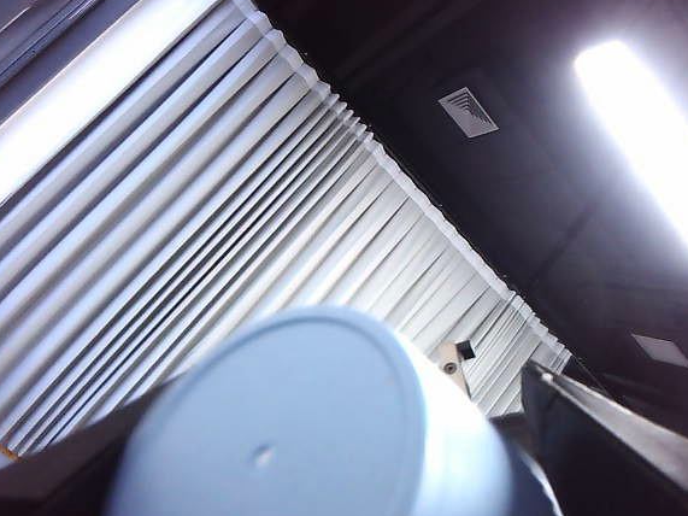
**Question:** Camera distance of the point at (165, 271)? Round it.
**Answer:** Around 230 cm.

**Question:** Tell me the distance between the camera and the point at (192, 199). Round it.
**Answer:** Around 227 cm.

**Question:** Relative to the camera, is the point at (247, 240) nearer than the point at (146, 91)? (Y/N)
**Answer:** N.

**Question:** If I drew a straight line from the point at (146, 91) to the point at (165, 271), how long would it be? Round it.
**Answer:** Around 71 cm.

